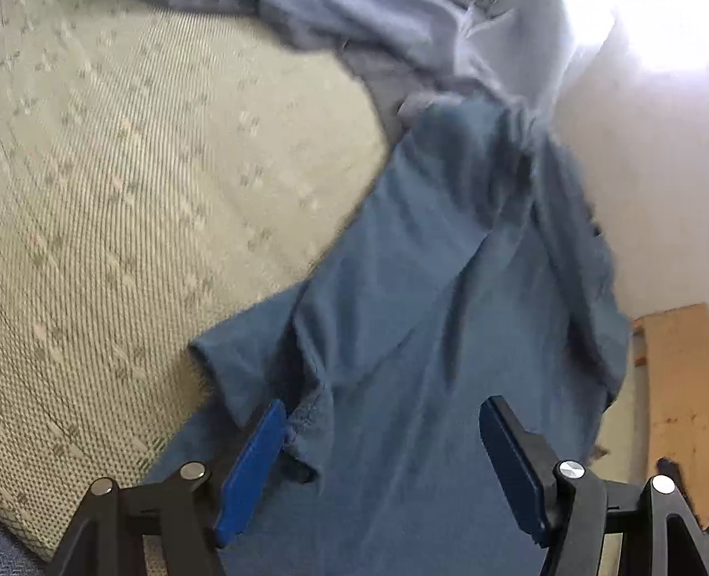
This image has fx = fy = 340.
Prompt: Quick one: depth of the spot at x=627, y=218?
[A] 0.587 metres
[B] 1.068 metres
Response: [B]

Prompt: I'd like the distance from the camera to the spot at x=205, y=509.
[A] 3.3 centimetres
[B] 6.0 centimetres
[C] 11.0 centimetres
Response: [B]

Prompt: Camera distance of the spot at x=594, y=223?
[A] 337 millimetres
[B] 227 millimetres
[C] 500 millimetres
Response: [C]

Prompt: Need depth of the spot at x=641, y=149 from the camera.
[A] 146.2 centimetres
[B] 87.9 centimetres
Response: [B]

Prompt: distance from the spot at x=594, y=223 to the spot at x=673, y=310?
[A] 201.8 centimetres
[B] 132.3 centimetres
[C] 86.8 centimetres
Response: [B]

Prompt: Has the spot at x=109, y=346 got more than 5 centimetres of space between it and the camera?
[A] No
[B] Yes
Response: [B]

